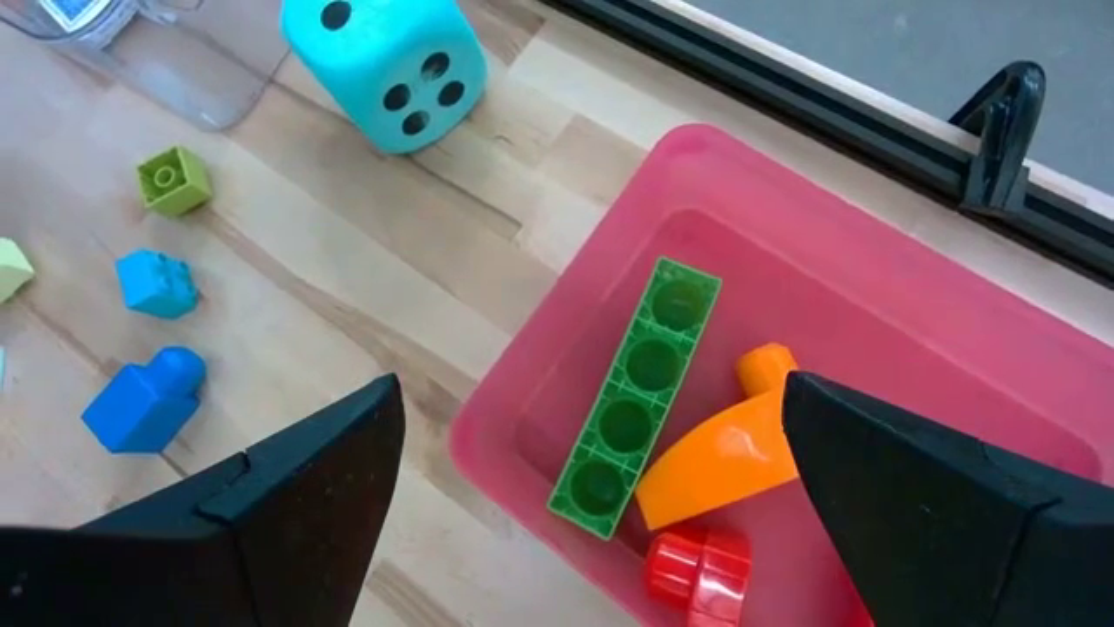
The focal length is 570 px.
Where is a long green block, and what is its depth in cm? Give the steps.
Location: (636, 399)
Endpoints: (578, 525), (694, 268)
Size in the image = sqrt((694 - 578)^2 + (525 - 268)^2) = 282 px
Actual size ≈ 12.7 cm
Distance = focal length * actual size / size in the image = 570 * 12.7 / 282 = 25.7 cm
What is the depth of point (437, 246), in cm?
33.1
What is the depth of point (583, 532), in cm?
28.4
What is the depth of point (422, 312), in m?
0.323
